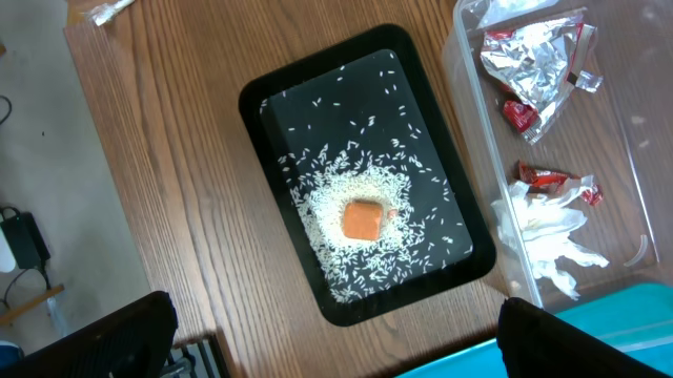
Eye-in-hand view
Q1. I'd like to know the width of the orange cube.
1) 6 cm
2) 4 cm
A1. 2

Q2. What is the true length of the black tray, not its size in pixels?
1) 42 cm
2) 29 cm
A2. 2

Q3. I'd like to know the width of the black tray.
1) 30 cm
2) 20 cm
3) 45 cm
A3. 2

